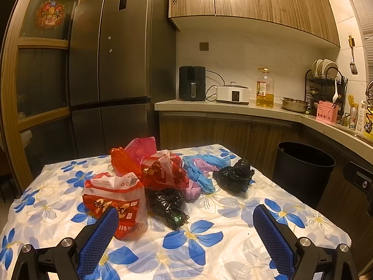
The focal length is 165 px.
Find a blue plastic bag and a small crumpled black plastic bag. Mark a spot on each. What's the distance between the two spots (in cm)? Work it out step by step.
Blue plastic bag: at (199, 172), depth ≈ 38.0 cm
Small crumpled black plastic bag: at (167, 204), depth ≈ 27.6 cm
Offset across the image ≈ 8.0 cm
Depth offset = 38.0 − 27.6 = 10.4 cm
Total distance = √(offset across the image² + depth offset²) = √(8.0² + 10.4²) = 13.1 cm
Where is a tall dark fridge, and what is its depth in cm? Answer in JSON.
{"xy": [111, 68], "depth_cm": 84.2}
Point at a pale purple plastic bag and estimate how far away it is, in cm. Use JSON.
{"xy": [194, 190], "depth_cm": 33.7}
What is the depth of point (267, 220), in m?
0.09
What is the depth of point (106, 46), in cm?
77.9
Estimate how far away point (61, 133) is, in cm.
106.9
